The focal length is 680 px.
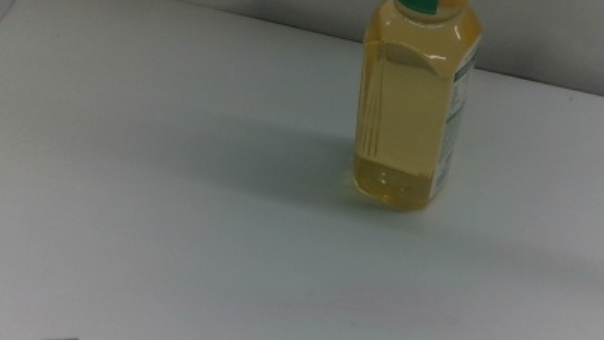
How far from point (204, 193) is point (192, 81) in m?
0.125

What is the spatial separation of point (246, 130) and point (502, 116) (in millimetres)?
201

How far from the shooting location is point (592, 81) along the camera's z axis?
0.581 m

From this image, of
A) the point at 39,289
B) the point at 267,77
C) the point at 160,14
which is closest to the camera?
the point at 39,289

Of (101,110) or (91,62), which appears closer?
(101,110)

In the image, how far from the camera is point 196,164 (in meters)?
0.482

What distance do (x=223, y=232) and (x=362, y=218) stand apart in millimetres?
91

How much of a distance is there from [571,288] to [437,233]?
0.292 ft

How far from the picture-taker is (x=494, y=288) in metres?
0.409

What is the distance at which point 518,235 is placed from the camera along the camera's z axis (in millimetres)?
441

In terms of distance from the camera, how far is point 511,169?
0.488m

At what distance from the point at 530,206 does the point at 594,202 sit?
0.047 meters

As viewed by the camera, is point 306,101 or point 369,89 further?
point 306,101

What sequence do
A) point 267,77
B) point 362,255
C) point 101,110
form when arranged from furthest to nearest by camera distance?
point 267,77
point 101,110
point 362,255

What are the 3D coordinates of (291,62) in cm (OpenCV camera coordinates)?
(-0.9, -9.0, 57.7)

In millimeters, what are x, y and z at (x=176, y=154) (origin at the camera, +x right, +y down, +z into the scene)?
(-88, -11, 489)

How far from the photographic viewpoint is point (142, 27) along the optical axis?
0.603 metres

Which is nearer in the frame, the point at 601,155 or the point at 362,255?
the point at 362,255

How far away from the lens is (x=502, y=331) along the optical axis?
388 mm

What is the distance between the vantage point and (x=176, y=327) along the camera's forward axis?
15.18 inches

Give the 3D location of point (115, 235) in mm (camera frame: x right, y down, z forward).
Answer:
(-117, 41, 432)

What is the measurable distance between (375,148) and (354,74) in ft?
0.508

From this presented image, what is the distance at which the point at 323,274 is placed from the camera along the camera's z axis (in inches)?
16.37
